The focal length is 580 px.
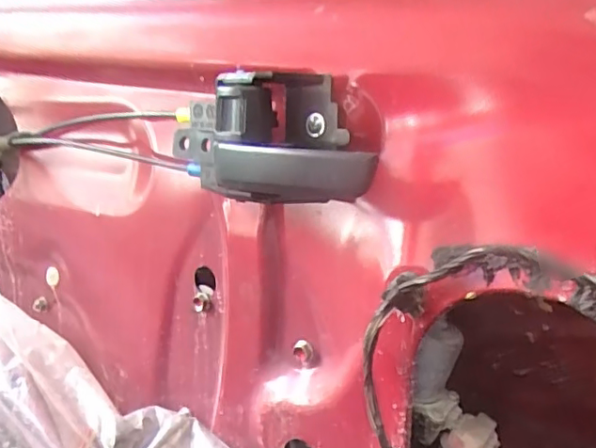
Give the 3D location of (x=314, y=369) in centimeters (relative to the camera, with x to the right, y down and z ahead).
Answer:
(0.9, 8.3, 33.4)

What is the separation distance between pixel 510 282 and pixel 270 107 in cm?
15.3

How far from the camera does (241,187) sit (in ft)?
0.982

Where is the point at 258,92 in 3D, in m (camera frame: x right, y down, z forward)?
(-0.021, -0.067, 0.300)

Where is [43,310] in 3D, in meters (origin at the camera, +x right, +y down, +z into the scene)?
(-0.225, 0.076, 0.515)

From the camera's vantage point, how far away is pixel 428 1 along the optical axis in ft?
0.958

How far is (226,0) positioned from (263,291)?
0.186 metres

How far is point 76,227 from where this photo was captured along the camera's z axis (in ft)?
1.669

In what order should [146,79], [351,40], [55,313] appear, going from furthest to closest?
[55,313]
[146,79]
[351,40]

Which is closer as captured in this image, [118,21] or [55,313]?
[118,21]

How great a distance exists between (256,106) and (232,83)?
0.019m

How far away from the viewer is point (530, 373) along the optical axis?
1.165ft

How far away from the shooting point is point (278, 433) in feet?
1.122

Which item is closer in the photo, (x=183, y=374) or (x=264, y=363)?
(x=264, y=363)

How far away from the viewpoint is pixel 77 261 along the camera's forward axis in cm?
52.1

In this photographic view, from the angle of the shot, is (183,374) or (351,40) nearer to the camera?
(351,40)

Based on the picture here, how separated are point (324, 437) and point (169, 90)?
0.770 ft

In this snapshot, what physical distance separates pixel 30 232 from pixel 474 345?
39.3 centimetres

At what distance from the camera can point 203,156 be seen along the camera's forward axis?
0.342 metres

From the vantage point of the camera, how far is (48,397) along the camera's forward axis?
422 mm

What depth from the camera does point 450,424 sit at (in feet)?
0.970

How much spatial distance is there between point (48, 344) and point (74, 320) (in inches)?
1.11

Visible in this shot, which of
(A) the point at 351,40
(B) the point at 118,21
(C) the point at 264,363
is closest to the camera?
(A) the point at 351,40
